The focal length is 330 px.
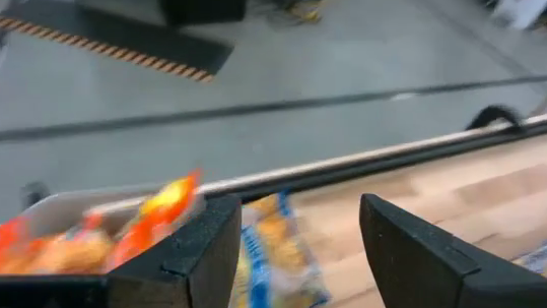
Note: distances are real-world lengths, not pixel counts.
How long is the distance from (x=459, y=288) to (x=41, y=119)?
1.838 m

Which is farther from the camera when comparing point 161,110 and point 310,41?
point 310,41

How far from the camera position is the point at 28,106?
154.9cm

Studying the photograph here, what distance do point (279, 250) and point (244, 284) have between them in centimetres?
4.6

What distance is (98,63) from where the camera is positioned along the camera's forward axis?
1.867 meters

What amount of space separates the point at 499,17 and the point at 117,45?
3676 mm

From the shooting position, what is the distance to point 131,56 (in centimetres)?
196.1

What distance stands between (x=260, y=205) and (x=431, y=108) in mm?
2098

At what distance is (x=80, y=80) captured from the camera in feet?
5.702

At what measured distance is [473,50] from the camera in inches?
111.89

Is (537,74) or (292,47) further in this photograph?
(537,74)

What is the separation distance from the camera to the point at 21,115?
1507mm

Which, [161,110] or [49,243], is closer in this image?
[49,243]

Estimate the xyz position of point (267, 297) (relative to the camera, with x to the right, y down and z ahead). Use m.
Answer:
(-0.005, 0.128, 0.294)

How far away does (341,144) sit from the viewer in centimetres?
174.6

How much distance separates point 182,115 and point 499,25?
11.319 ft

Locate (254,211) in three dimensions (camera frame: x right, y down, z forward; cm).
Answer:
(-2.1, 6.2, 35.2)

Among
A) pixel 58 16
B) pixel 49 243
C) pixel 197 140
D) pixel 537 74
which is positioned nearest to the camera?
pixel 49 243

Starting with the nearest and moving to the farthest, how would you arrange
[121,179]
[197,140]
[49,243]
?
[49,243]
[121,179]
[197,140]

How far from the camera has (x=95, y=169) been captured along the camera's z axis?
1379 millimetres

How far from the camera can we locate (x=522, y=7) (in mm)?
3160

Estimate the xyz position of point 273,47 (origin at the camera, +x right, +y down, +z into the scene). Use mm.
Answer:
(0, -759, 2333)

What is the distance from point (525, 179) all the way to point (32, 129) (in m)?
1.759
